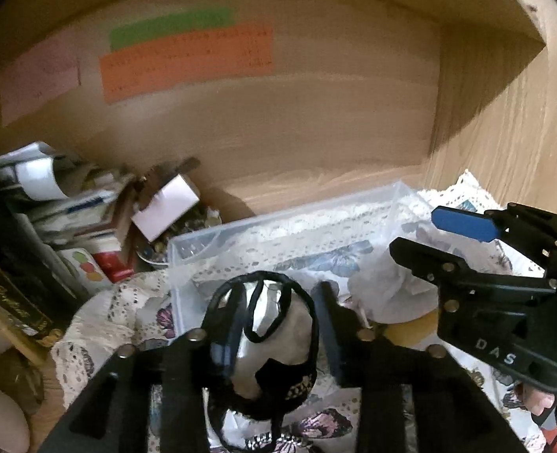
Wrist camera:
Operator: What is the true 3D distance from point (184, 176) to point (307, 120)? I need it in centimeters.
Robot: Approximately 18 cm.
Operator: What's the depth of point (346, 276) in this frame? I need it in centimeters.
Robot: Approximately 25 cm.
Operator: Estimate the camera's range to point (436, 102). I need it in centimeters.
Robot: Approximately 34 cm.
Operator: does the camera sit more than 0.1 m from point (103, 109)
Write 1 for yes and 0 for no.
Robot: 1
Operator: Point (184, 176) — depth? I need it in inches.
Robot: Approximately 9 in.
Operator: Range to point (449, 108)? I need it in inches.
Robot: Approximately 12 in.
